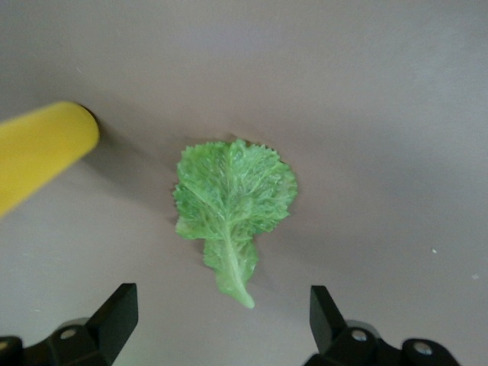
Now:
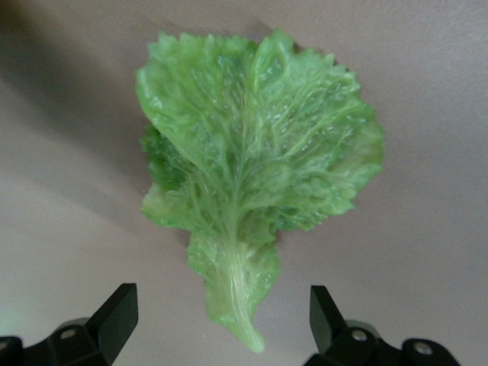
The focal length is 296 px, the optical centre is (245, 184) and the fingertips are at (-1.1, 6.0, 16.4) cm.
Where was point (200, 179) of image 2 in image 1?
[207, 210]
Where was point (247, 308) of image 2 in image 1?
[242, 281]
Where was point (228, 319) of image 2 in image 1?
[231, 288]
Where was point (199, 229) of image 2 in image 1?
[210, 237]
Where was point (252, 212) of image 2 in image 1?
[237, 224]
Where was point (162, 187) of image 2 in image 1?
[185, 218]
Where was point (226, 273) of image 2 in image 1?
[227, 260]
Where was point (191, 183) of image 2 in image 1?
[202, 213]
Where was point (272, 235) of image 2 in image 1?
[250, 236]
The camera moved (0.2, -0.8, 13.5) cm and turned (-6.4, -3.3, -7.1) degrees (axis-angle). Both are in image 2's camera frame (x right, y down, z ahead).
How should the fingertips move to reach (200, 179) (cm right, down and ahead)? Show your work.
In image 1: (207, 210)
Lens distortion: small
Without the rotation = (207, 210) rotated by (6.4, 3.3, 7.1) degrees = (223, 173)
Disparity in x = 223 − 200 = 23 px
Pixels from centre = 223 − 245 = -22 px
Depth = (focal length × move right − pixels from centre × move ahead) / disparity = (296 × 0.2 − (-22) × 13.5) / 23 = (59.2 − (-297)) / 23 = 356.2 / 23 = 15.5 cm
Right of the camera = (x − centre x) × depth / focal length = (200 − 245) × 15.5 / 296 = -2.4 cm
Down from the camera = (y − centre y) × depth / focal length = (179 − 184) × 15.5 / 296 = -0.3 cm
Offset = (right, down, depth) − fingertips = (-2.4, -0.3, 15.5) − (-1.1, 6.0, 16.4) = (-1.3, -6.3, -0.9) cm
Would closing now pinch that exact spot? no
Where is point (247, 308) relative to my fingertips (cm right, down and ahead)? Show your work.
In image 1: (242, 281)
Lens distortion: small
Without the rotation = (242, 281) rotated by (6.4, 3.3, 7.1) degrees = (249, 246)
Disparity in y = 246 − 308 = -62 px
Pixels from centre = 246 − 184 = 62 px
Depth = (focal length × move down − pixels from centre × move ahead) / disparity = (296 × (-0.8) − 62 × 13.5) / (-62) = (-236.8 − 837) / (-62) = -1073.8 / (-62) = 17.3 cm
Right of the camera = (x − centre x) × depth / focal length = (247 − 245) × 17.3 / 296 = 0.1 cm
Down from the camera = (y − centre y) × depth / focal length = (308 − 184) × 17.3 / 296 = 7.2 cm
Offset = (right, down, depth) − fingertips = (0.1, 7.2, 17.3) − (-1.1, 6.0, 16.4) = (1.2, 1.2, 0.9) cm
Would closing now pinch that exact spot? maybe
